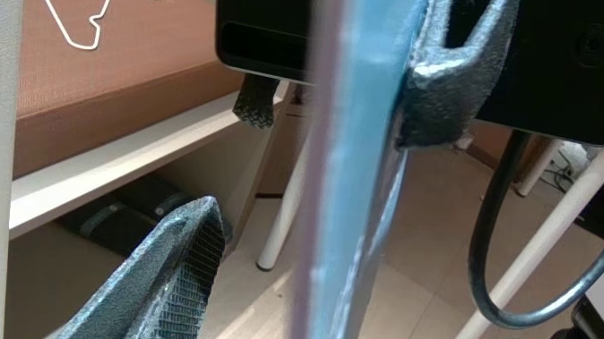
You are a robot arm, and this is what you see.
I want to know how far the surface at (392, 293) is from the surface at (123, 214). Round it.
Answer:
65 cm
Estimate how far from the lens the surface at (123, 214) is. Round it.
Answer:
123 cm
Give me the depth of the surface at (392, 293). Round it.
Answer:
143 cm
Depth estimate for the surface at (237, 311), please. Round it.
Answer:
125 cm
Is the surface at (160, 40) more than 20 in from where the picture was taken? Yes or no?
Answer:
yes
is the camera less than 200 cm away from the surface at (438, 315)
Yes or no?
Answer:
yes
